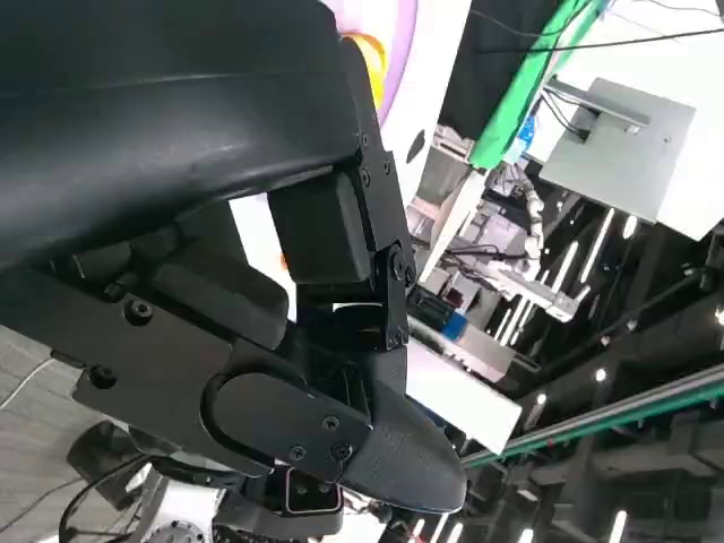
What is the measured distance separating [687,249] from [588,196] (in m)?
3.63

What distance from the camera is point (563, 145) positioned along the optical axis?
135.3cm

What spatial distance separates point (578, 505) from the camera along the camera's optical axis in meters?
3.51

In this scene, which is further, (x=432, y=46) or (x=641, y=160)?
(x=641, y=160)

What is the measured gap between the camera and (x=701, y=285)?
11.592 ft

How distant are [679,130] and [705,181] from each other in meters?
0.86

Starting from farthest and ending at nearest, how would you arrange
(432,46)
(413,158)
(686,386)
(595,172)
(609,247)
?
(609,247), (686,386), (595,172), (413,158), (432,46)

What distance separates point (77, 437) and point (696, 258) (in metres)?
4.70

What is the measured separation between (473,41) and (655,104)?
93.5 cm

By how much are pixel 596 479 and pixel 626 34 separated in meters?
3.33

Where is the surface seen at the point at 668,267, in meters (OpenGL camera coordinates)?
(2.784, 0.053, -4.097)

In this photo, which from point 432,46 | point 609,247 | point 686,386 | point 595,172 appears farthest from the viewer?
point 609,247

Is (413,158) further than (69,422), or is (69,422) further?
(69,422)

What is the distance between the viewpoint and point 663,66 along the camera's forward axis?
177.3 centimetres

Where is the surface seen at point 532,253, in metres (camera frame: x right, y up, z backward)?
(0.863, 0.102, -2.341)

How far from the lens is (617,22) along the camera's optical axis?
5.675 feet

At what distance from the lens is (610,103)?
1.35m

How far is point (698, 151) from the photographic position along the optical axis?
1930 mm

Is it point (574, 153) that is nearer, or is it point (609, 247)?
point (574, 153)

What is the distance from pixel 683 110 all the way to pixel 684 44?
51.9 cm

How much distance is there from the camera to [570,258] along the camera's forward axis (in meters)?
5.10

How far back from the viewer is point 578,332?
196.88 inches

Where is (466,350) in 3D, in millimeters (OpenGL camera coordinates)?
(1201, -941, -5441)
